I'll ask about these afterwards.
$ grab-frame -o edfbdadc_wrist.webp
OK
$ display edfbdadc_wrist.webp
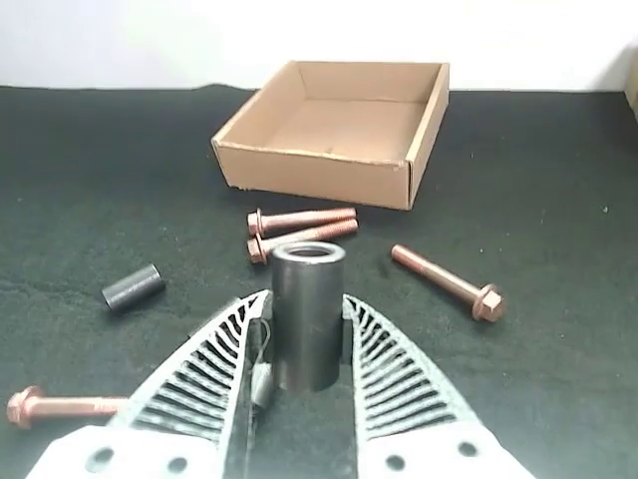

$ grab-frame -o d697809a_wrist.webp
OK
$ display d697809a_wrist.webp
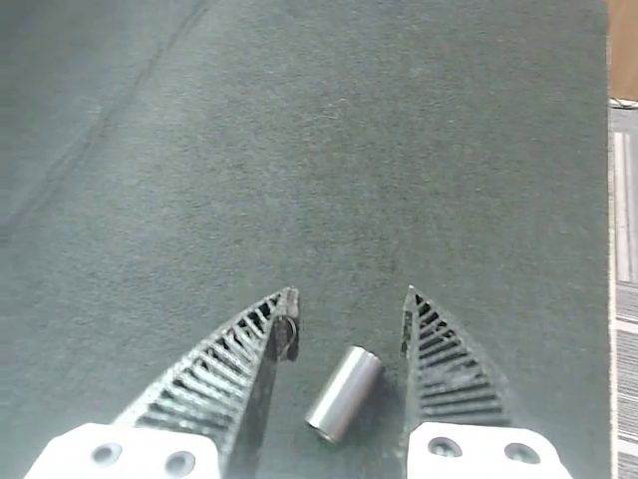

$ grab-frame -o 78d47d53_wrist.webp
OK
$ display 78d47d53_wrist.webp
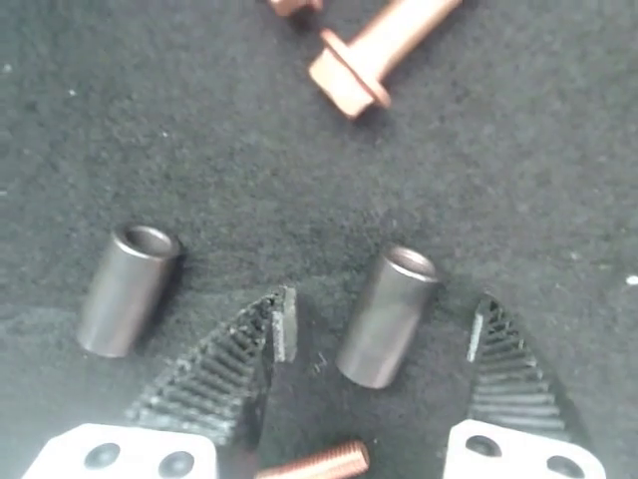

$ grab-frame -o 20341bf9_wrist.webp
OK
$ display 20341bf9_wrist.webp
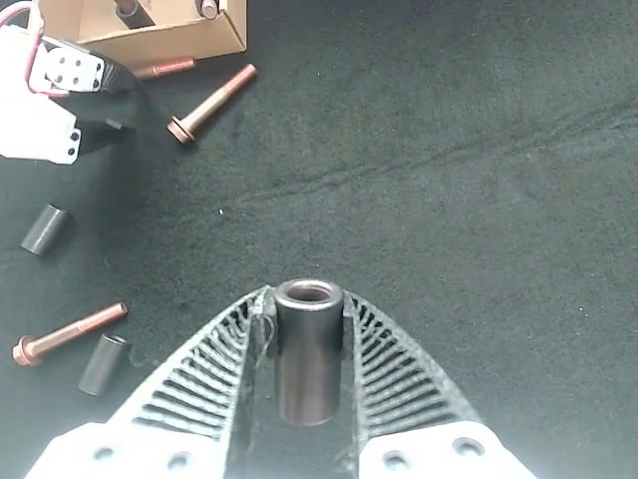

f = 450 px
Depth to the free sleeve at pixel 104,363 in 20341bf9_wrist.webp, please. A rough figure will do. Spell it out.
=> twenty-seven centimetres
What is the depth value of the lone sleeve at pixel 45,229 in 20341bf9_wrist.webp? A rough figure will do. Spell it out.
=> thirty-one centimetres
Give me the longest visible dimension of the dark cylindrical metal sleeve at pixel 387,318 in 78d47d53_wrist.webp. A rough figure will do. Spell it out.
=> four centimetres
